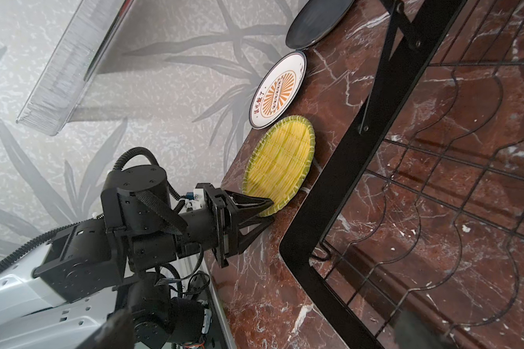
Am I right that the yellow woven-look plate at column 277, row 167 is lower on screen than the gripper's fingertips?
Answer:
No.
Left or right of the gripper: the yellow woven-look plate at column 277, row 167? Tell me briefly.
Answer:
I'd say right.
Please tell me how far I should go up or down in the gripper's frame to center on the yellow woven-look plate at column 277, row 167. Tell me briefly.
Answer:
Shift 11.6 cm down.
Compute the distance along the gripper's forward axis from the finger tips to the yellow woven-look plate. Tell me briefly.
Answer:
Close to 36.1 cm.
